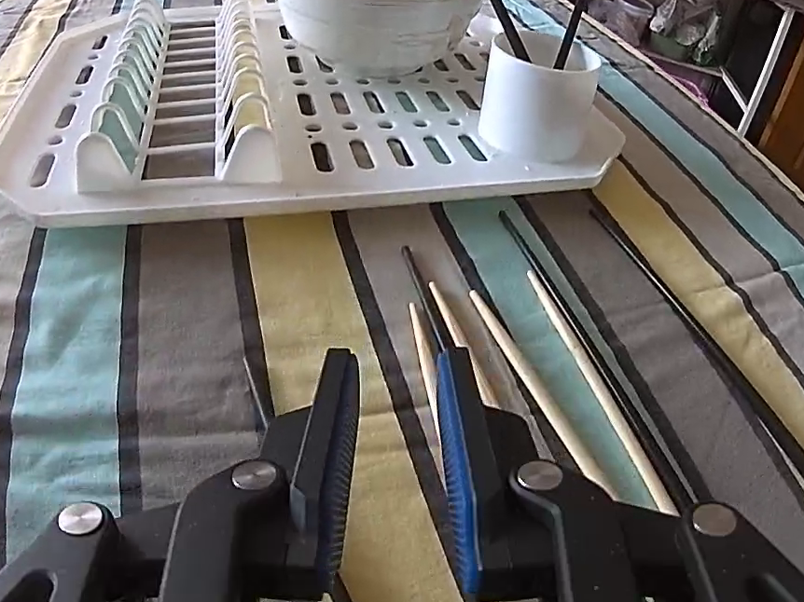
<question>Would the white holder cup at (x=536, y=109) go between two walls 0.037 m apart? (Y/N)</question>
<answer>N.</answer>
